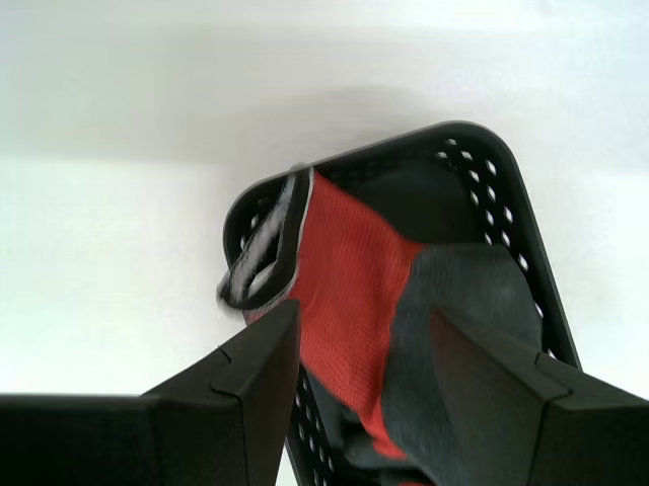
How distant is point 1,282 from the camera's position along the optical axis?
23.9 cm

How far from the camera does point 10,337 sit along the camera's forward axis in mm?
240

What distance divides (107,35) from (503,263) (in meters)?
0.26

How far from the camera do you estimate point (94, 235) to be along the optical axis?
9.34 inches

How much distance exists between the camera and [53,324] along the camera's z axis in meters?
0.24

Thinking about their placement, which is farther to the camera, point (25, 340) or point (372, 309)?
point (25, 340)

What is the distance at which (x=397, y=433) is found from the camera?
0.522 ft

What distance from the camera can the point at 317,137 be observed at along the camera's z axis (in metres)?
0.23

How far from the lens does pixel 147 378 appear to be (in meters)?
0.24

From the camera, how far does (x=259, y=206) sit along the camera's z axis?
191 millimetres

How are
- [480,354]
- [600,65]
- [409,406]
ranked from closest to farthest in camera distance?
[480,354], [409,406], [600,65]

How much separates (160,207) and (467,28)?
0.21 metres

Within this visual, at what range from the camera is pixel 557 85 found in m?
0.22

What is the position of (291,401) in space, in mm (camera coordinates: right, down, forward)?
(-9, 37, 92)

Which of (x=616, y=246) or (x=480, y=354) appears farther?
(x=616, y=246)

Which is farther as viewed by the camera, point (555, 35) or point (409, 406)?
point (555, 35)

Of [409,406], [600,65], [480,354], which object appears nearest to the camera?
[480,354]

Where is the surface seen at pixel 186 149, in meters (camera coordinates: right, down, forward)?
(-0.087, -0.057, 0.234)

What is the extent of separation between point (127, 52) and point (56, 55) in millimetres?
44

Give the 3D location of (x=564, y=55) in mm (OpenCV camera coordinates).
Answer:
(134, -109, 223)

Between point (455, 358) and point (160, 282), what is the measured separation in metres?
0.20

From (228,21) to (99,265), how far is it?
0.546 ft

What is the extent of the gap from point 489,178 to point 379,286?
0.258 ft
